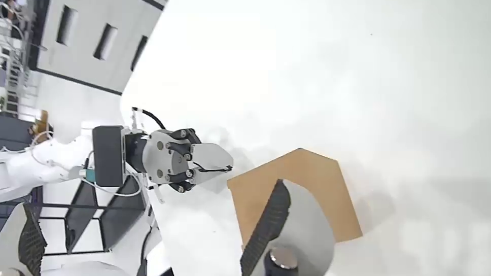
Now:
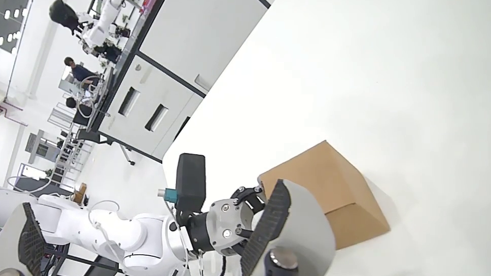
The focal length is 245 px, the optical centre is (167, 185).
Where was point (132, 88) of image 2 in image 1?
[66, 7]
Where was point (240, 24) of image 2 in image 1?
out of view
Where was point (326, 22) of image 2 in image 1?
out of view
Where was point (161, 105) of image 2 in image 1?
[108, 25]
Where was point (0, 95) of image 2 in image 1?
out of view
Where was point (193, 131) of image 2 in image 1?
[149, 69]
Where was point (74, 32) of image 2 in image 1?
out of view
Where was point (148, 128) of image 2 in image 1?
[97, 56]
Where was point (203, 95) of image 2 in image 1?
[158, 6]
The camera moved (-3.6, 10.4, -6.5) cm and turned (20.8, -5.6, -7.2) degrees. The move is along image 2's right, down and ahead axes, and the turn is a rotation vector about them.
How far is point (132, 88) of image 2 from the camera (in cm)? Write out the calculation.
Same point in image 1: (66, 7)
Lens distortion: too large to triangulate
Depth ≈ 95.7 cm
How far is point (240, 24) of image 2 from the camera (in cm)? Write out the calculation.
Same point in image 1: out of view, so can't triangulate
Depth ≈ 87.2 cm
